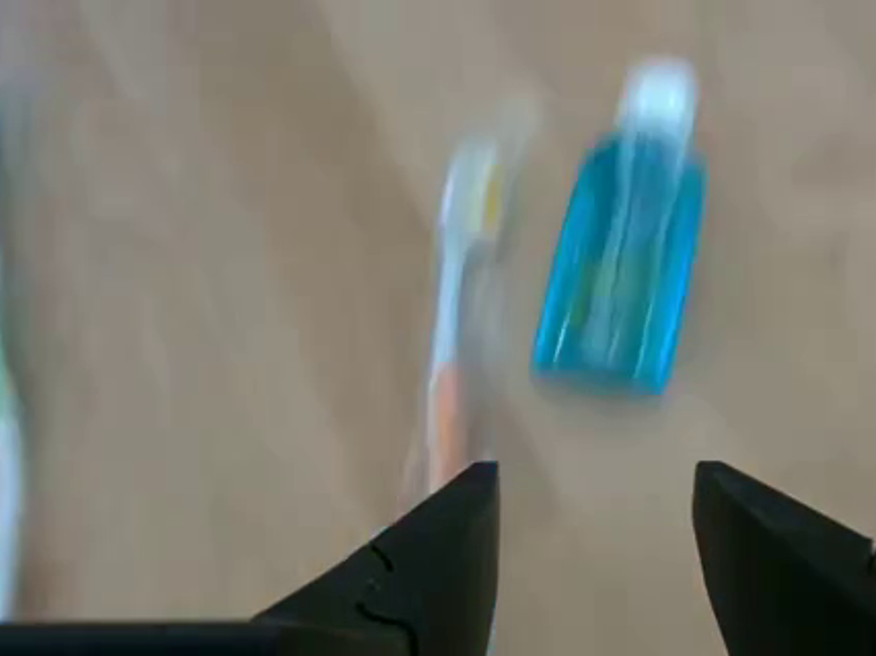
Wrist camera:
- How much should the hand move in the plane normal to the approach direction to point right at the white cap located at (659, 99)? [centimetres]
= 2.4 right, then 6.2 up
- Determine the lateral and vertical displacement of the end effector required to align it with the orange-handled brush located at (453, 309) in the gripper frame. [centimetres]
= 3.3 left, then 0.7 up
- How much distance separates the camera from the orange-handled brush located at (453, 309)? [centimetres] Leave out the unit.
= 18.6
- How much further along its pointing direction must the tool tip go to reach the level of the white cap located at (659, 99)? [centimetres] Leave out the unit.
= 10.2
